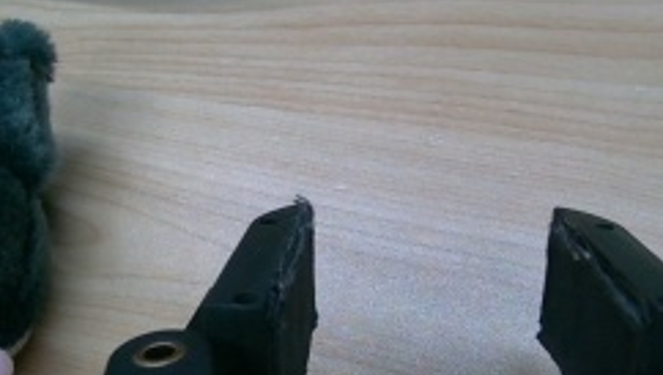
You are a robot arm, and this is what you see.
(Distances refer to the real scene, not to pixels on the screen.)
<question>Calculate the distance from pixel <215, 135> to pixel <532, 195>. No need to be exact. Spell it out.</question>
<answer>three inches</answer>
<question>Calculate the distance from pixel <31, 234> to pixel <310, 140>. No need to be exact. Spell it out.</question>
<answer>three inches</answer>
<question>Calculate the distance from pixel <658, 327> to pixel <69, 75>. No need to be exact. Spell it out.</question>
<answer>seven inches</answer>
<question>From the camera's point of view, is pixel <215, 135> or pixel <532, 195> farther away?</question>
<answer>pixel <215, 135></answer>
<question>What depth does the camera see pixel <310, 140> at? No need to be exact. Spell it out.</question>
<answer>six inches</answer>
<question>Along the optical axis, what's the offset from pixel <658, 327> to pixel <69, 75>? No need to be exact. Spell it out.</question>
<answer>five inches</answer>
